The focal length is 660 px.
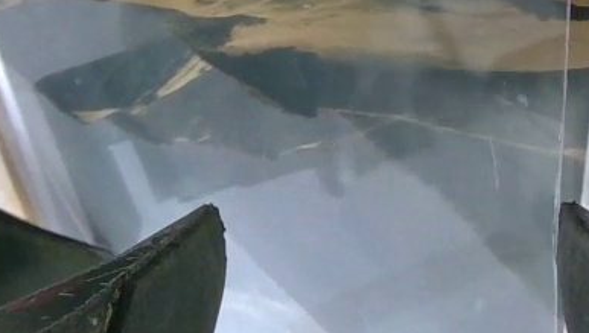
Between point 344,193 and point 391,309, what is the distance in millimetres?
44

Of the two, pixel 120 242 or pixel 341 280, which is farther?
pixel 120 242

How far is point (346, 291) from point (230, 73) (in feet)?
0.276

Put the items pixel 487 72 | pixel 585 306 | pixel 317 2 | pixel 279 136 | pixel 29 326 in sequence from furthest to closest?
pixel 279 136
pixel 317 2
pixel 487 72
pixel 585 306
pixel 29 326

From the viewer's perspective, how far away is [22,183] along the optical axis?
38.8 cm

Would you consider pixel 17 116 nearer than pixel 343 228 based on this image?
No

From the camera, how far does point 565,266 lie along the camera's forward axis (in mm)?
132

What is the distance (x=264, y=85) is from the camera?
0.208 metres

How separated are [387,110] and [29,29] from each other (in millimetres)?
185

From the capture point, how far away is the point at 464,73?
6.05 inches

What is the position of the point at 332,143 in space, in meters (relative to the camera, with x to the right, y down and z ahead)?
(0.012, -0.007, 0.199)

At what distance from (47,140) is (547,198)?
10.09 inches

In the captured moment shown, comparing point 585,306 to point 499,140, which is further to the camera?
point 499,140

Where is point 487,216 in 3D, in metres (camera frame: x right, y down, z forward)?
(0.051, 0.013, 0.171)

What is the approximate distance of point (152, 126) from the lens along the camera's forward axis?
10.47 inches

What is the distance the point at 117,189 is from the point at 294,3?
161 mm

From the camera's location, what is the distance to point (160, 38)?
23.3 cm

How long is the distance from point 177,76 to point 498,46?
0.420ft

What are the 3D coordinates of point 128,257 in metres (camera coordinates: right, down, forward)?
(-0.026, 0.014, 0.113)

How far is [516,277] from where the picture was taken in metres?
0.173

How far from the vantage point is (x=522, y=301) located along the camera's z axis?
0.578 ft

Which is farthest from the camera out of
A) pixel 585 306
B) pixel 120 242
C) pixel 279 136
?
pixel 120 242

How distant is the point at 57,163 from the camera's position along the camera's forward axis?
0.344 meters
